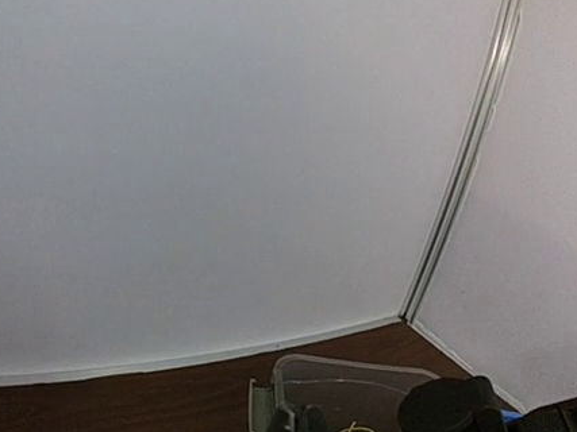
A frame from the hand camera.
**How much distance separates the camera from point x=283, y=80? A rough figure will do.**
Estimated at 61 cm.

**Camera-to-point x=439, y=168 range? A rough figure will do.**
Roughly 89 cm.

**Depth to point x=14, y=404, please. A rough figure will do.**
50 cm or so.

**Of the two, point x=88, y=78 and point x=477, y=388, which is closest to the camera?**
Point x=477, y=388, I think.

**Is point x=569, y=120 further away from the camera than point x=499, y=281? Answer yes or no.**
no

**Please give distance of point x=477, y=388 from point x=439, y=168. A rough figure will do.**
Looks like 67 cm.

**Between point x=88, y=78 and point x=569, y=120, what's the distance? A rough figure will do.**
It comes to 80 cm.

